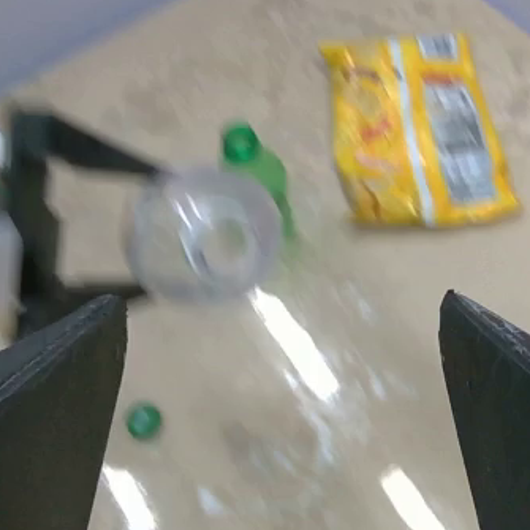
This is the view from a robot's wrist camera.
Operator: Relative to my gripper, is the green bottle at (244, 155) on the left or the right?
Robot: Should be left.
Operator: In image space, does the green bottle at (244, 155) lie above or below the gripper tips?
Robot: In the shot, the green bottle at (244, 155) is above the gripper tips.
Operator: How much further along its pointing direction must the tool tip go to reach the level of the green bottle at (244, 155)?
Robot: About 28.6 centimetres, forward only.
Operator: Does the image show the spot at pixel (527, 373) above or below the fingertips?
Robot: In the image, the spot at pixel (527, 373) is below the fingertips.
